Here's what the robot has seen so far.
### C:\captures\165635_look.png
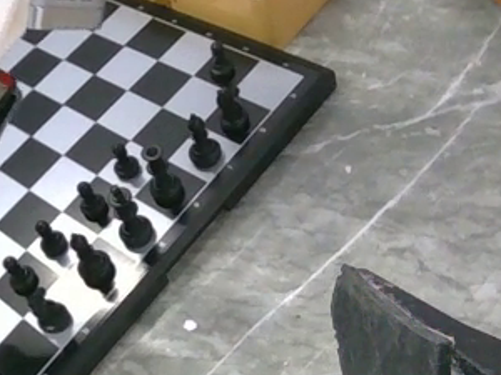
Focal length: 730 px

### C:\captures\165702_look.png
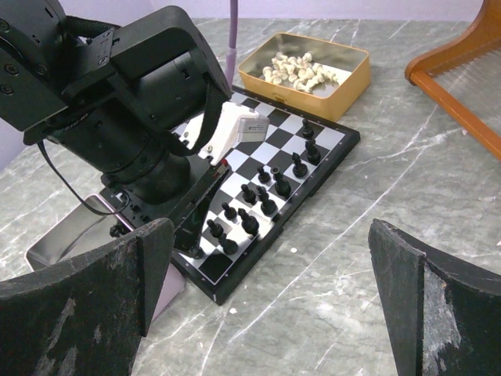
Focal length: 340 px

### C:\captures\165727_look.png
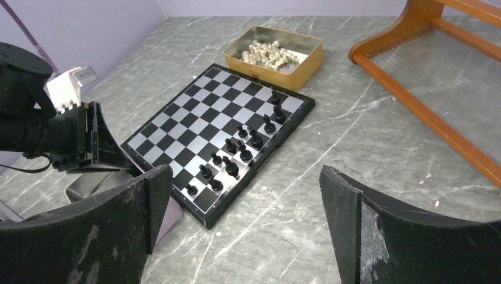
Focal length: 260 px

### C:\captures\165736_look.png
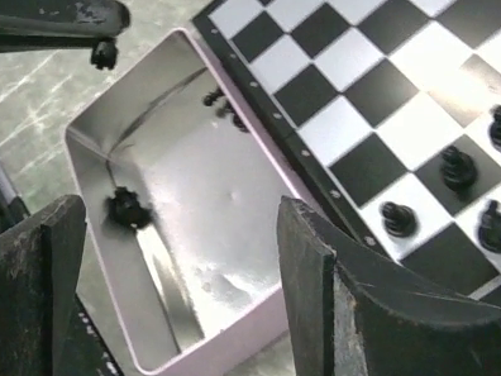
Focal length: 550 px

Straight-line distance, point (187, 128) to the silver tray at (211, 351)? 6.4 inches
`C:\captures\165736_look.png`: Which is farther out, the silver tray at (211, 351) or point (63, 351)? Point (63, 351)
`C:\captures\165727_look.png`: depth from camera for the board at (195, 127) 19.4 inches
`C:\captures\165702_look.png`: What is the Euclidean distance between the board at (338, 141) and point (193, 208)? 8.8 inches
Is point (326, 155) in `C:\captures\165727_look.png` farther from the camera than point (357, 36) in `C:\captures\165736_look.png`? Yes
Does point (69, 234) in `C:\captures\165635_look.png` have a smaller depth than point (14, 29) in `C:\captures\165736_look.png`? No
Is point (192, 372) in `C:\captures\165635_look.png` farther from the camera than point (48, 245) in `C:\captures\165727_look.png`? Yes
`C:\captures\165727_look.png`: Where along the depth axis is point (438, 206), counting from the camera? 12.4 inches
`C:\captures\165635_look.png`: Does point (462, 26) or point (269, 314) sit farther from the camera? Point (462, 26)
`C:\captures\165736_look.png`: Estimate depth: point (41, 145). 18.1 inches
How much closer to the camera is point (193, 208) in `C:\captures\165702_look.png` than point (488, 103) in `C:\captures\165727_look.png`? 2.1 inches
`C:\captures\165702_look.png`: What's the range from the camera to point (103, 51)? 8.7 inches
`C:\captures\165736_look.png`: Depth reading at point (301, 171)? 12.2 inches
